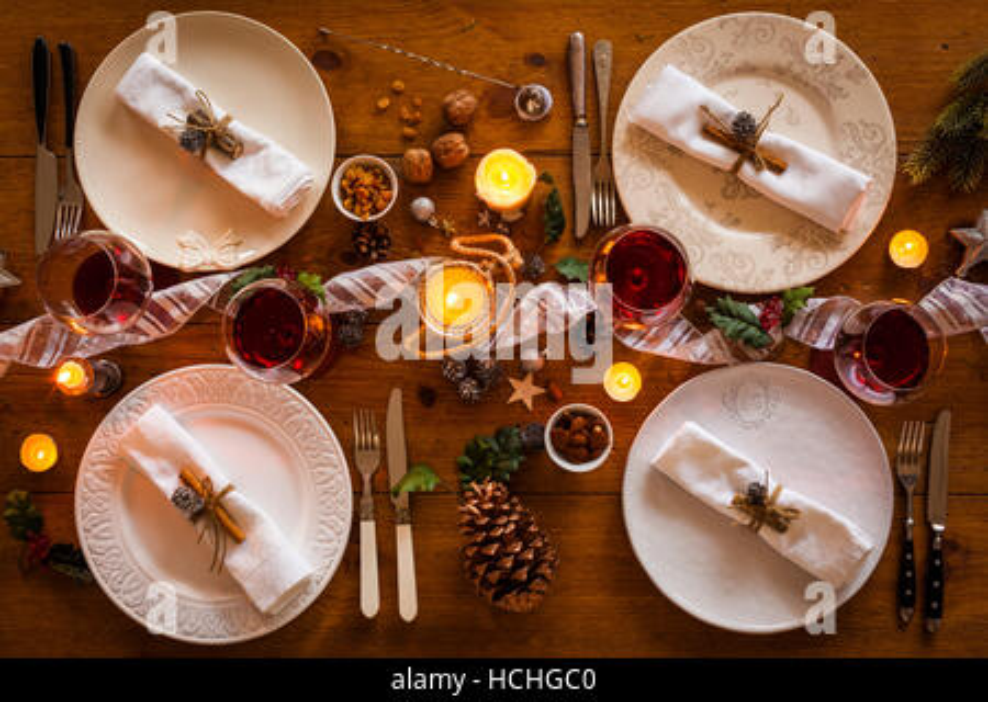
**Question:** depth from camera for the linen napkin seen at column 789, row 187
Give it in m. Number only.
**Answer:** 0.801

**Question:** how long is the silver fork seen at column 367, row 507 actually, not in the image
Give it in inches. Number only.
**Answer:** 7.9

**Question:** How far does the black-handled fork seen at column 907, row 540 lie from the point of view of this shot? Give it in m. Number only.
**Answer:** 0.818

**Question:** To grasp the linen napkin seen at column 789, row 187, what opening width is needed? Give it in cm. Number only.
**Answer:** 7.1

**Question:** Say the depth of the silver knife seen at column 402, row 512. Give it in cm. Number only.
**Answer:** 81.9

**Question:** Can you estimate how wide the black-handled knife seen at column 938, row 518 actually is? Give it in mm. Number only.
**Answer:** 17

